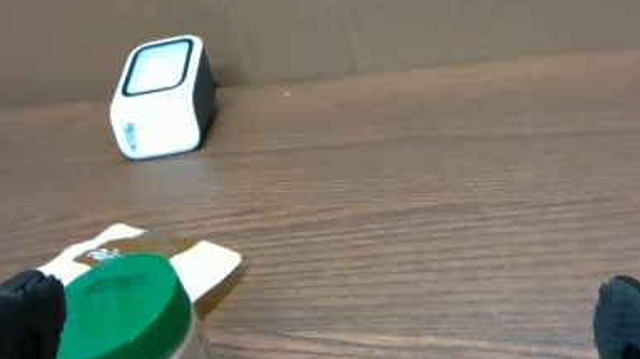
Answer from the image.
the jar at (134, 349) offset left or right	Left: 89 millimetres.
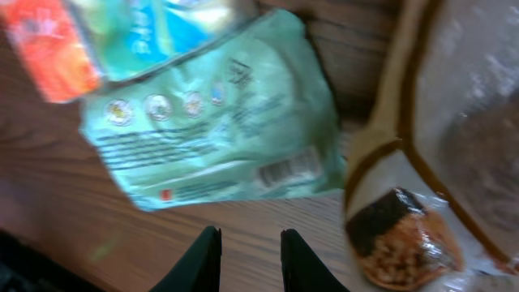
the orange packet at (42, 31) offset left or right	Left: 102 millimetres.
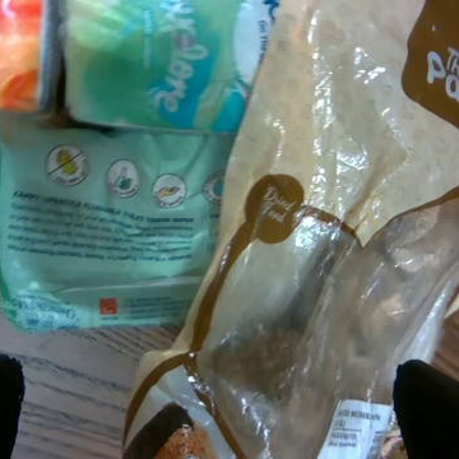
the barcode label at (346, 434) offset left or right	Right: 47 millimetres.
